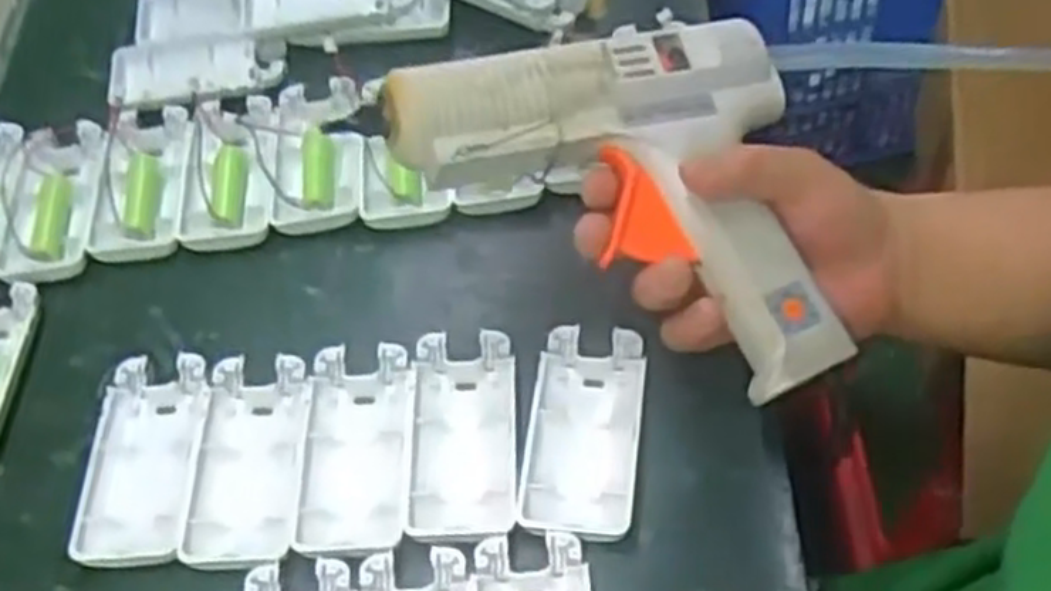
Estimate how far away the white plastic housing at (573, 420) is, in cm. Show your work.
Edge pixels: (615, 327), (594, 540)
Physical size ≈ 8.9 cm
Apparent size = sqrt((615 - 594)^2 + (540 - 327)^2) = 214 px
Focal length ≈ 1100 px
Distance from the camera = focal length * physical size / apparent size = 1100 * 8.9 / 214 = 45.7 cm
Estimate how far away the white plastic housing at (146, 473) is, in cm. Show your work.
Edge pixels: (178, 353), (134, 566)
Physical size ≈ 9.4 cm
Apparent size = sqrt((178 - 134)^2 + (566 - 353)^2) = 217 px
Distance from the camera = focal length * physical size / apparent size = 1100 * 9.4 / 217 = 47.6 cm
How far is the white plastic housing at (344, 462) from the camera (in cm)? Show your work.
Edge pixels: (380, 343), (357, 556)
Physical size ≈ 9.0 cm
Apparent size = sqrt((380 - 357)^2 + (556 - 343)^2) = 214 px
Distance from the camera = focal length * physical size / apparent size = 1100 * 9.0 / 214 = 46.3 cm
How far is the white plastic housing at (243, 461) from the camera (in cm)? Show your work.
Edge pixels: (278, 354), (238, 569)
Physical size ≈ 9.2 cm
Apparent size = sqrt((278 - 238)^2 + (569 - 354)^2) = 219 px
Distance from the camera = focal length * physical size / apparent size = 1100 * 9.2 / 219 = 46.2 cm
